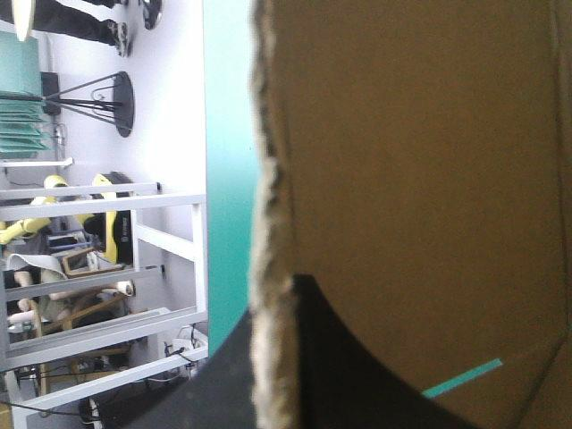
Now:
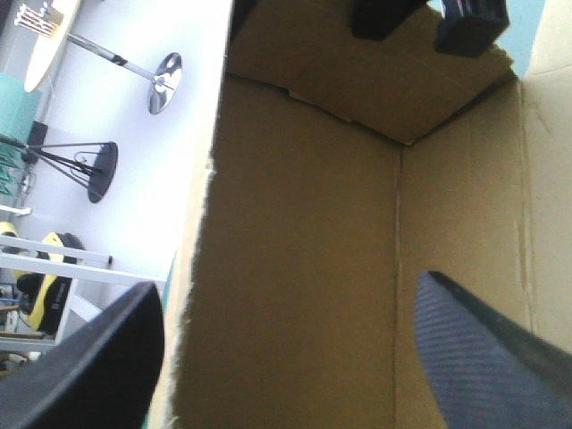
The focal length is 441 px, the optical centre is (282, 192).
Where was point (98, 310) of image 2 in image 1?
[163, 233]
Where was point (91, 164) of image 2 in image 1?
[110, 99]
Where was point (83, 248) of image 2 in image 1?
[130, 181]
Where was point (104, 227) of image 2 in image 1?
[143, 157]
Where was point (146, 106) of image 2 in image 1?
[141, 23]
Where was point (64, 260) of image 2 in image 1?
[117, 196]
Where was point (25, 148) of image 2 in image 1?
[43, 101]
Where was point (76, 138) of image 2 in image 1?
[87, 78]
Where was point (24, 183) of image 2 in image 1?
[57, 136]
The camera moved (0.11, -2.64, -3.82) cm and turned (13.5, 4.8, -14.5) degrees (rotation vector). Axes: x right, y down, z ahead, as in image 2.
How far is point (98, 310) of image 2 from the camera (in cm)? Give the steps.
In image 1: (163, 233)
Lens distortion: small
Without the rotation = (163, 233) rotated by (-13.5, -4.8, 14.5) degrees = (96, 305)
Shift in y = 305 − 310 = -5 px, too small to triangulate
Depth by eye ≈ 171.6 cm
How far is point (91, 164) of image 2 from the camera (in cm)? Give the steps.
In image 1: (110, 99)
Lens distortion: small
Without the rotation = (110, 99) rotated by (-13.5, -4.8, 14.5) degrees = (89, 157)
Shift in y = 157 − 164 = -7 px, too small to triangulate
Depth by eye ≈ 232.2 cm
